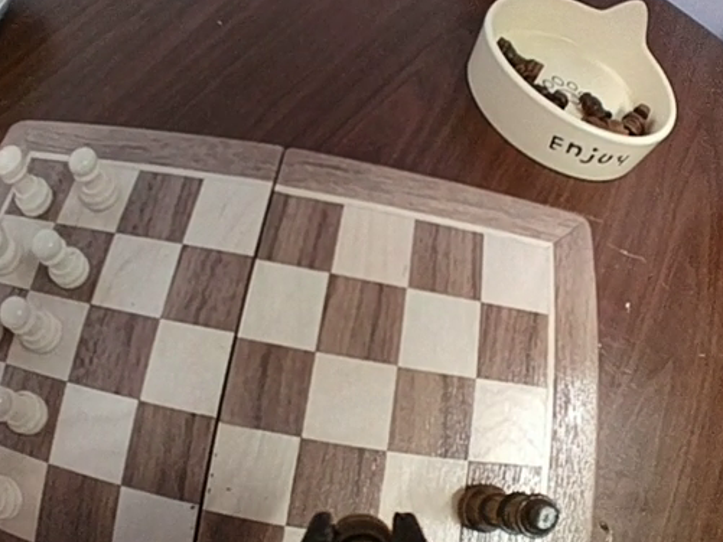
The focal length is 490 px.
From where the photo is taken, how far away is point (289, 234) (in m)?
0.185

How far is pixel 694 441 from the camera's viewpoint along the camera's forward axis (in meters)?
0.197

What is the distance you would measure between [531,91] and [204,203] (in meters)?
0.164

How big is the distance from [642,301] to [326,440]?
0.584 ft

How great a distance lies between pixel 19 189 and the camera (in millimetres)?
163

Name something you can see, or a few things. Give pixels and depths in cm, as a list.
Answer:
- pale cream-white chessmen [16, 329]: 13.4 cm

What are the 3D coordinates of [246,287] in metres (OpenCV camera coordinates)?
(-0.042, 0.006, 0.174)

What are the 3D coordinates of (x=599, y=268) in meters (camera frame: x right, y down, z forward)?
(0.122, -0.002, 0.229)

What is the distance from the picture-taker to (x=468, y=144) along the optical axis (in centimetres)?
24.9

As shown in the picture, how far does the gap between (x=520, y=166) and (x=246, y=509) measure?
8.29 inches

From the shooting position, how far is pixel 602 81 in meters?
0.280

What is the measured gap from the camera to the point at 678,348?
21.7 cm

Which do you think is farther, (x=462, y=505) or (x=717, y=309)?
(x=717, y=309)

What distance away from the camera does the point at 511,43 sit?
265 millimetres

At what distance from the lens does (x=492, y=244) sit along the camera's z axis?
19.6cm

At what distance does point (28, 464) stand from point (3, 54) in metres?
0.269

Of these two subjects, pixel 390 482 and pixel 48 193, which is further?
pixel 48 193

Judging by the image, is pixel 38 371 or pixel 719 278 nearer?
pixel 38 371
